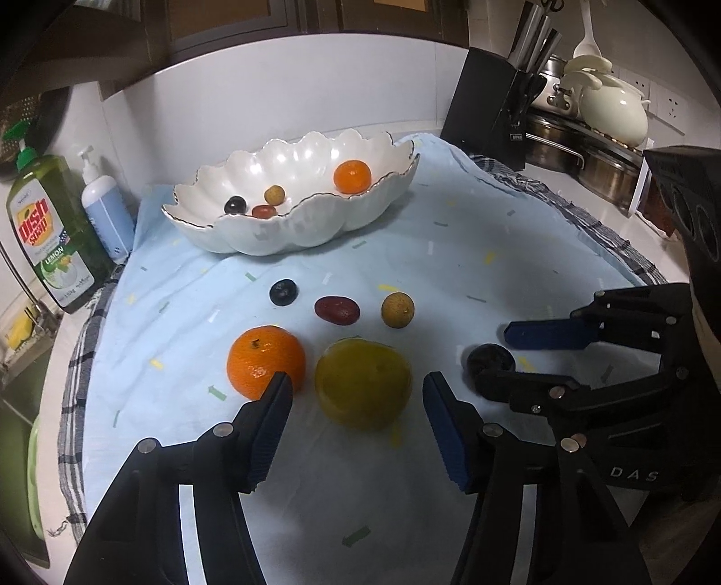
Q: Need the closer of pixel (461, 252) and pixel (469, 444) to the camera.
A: pixel (469, 444)
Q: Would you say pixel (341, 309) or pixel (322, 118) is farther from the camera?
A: pixel (322, 118)
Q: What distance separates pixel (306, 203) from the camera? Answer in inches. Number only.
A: 7
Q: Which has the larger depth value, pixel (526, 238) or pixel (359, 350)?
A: pixel (526, 238)
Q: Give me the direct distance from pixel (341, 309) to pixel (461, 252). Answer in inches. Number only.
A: 5
